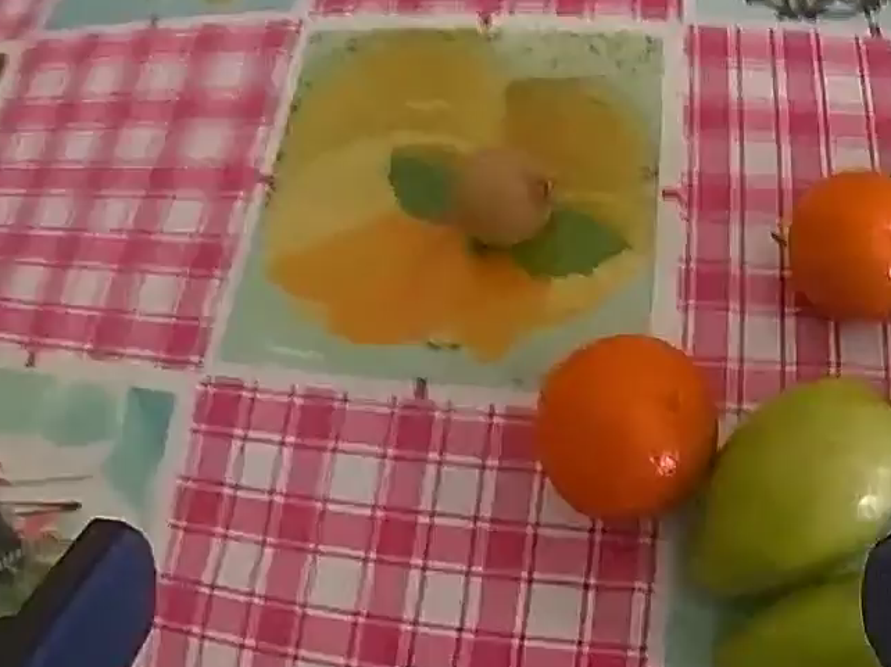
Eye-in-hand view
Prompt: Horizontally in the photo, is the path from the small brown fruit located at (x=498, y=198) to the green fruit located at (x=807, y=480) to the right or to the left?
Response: Right

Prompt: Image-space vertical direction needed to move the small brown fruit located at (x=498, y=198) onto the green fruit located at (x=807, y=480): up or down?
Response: Down

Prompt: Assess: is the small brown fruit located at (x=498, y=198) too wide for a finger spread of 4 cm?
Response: Nope

